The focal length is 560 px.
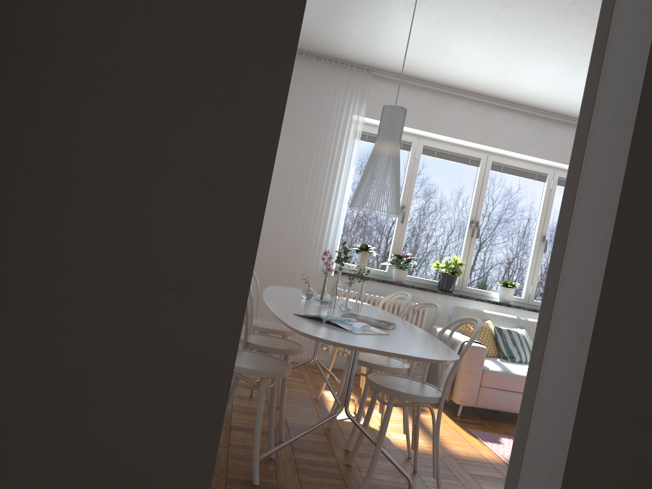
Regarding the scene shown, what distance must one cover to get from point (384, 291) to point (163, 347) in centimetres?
495

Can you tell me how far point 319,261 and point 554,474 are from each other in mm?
4651

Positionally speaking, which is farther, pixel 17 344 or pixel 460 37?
pixel 460 37

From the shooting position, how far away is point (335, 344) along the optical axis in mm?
2208

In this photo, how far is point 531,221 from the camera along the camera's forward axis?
6020 mm

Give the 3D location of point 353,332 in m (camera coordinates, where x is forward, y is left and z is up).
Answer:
(2.53, -0.12, -0.35)

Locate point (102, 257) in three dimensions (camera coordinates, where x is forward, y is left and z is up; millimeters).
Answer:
(656, 259, -4)

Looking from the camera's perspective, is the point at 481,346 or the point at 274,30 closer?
the point at 274,30

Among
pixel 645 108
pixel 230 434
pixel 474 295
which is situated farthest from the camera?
pixel 474 295

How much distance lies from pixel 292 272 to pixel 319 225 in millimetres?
519

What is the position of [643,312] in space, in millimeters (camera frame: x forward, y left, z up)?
(755, -425, -78)

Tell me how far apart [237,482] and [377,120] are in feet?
12.6

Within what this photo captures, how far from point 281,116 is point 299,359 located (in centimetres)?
488

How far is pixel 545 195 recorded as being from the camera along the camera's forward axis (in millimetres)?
5988

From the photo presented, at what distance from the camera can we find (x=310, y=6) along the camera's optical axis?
430 cm

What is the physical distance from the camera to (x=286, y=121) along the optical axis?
530 centimetres

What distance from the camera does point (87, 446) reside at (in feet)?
2.17

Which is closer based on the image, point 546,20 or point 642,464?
point 642,464

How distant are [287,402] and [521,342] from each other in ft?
7.58

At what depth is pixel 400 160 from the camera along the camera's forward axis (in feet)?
19.0

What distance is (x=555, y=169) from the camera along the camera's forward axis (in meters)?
6.00

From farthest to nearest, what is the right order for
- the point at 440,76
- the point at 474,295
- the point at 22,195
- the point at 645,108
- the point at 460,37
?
the point at 474,295
the point at 440,76
the point at 460,37
the point at 645,108
the point at 22,195

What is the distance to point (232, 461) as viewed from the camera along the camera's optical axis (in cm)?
279
